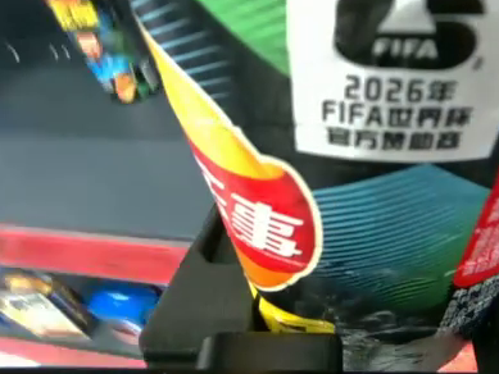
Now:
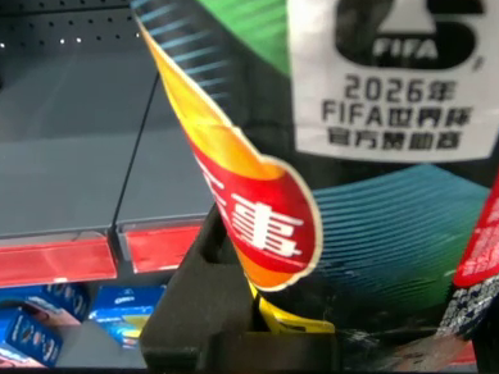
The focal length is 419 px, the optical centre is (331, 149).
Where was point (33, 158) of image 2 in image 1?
[176, 160]
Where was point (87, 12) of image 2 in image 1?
hidden
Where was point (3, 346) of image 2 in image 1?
[135, 322]
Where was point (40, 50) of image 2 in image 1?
hidden
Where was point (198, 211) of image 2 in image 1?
hidden
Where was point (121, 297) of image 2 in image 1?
hidden
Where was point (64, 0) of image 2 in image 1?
hidden
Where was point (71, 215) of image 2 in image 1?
[200, 224]
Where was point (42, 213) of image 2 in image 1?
[177, 217]
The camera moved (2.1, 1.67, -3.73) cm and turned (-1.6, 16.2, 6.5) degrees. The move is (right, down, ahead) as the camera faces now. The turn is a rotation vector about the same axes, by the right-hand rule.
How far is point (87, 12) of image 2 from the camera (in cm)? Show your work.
Same point in image 1: hidden, so can't triangulate
Estimated depth ≈ 48.2 cm
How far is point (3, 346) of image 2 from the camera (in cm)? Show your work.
Same point in image 1: (135, 322)
Lens distortion: too large to triangulate
Estimated depth ≈ 57.8 cm
